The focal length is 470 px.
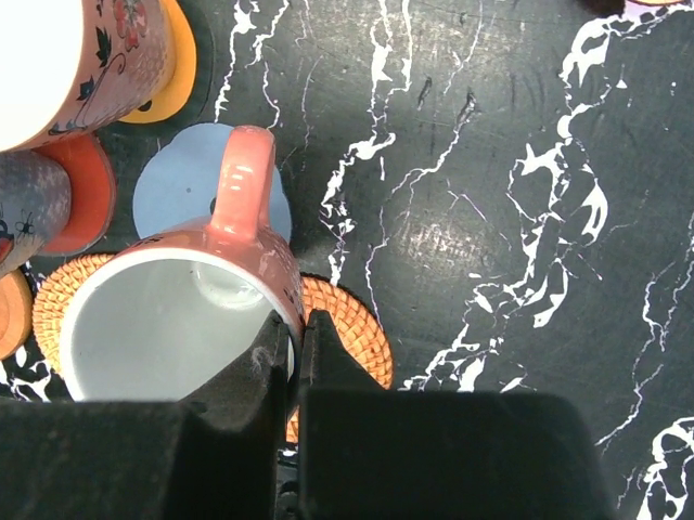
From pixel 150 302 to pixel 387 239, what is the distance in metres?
0.128

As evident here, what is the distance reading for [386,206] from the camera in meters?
0.239

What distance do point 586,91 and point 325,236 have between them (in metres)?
0.139

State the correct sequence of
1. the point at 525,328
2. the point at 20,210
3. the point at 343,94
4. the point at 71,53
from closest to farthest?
the point at 71,53 < the point at 20,210 < the point at 343,94 < the point at 525,328

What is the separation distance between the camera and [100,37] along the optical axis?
0.417 feet

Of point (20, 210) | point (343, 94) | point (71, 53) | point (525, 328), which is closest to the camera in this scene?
point (71, 53)

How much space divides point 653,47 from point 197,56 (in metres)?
0.204

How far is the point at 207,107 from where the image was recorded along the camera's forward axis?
0.226m

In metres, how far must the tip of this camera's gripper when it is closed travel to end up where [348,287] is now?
0.106

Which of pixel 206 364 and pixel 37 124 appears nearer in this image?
pixel 37 124

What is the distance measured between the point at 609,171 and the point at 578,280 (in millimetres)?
56

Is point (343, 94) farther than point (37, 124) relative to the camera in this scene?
Yes

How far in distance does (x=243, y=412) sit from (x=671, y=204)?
0.243 metres

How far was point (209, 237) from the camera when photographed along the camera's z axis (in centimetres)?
12.3

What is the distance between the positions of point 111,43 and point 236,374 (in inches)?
4.25

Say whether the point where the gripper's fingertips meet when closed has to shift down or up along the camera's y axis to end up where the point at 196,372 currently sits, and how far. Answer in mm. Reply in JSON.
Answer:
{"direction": "down", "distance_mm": 20}

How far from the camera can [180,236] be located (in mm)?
122

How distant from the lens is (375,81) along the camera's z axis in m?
0.219

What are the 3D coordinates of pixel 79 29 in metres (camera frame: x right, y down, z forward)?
(-0.069, -0.060, 0.118)

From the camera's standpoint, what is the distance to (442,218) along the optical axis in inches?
9.44

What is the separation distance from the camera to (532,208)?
0.236m

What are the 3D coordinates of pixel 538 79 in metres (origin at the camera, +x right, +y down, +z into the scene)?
(0.087, -0.082, 0.217)

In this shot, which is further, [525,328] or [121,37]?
[525,328]

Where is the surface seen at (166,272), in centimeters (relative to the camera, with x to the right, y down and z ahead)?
(-6.3, 0.4, 16.0)

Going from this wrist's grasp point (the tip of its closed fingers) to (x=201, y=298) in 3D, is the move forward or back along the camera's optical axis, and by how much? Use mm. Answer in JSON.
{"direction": "forward", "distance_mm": 31}

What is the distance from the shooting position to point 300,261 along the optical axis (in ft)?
0.820

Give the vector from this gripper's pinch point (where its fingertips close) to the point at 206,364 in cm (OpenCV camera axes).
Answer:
(-3.5, 1.8, 1.7)
